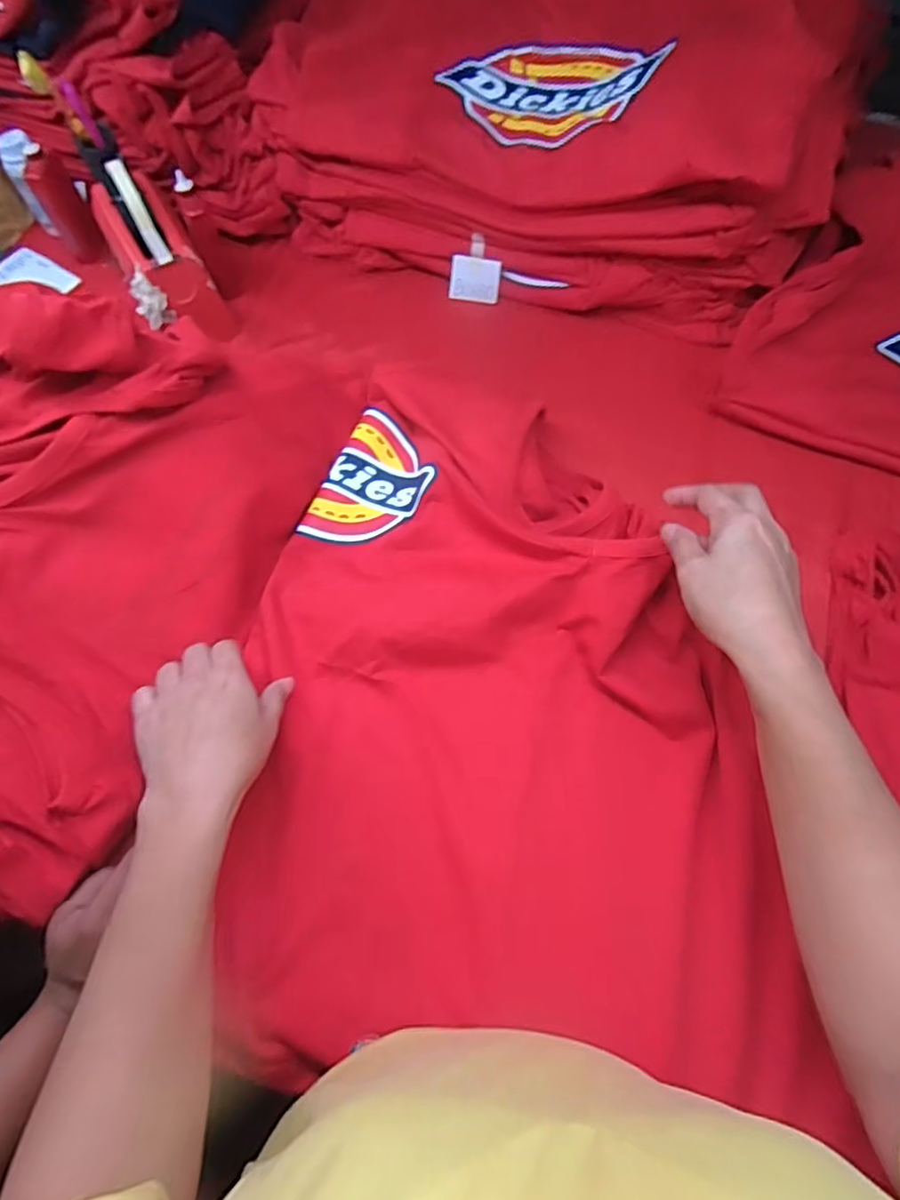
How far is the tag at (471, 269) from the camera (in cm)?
65.1
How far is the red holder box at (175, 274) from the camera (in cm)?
61.2
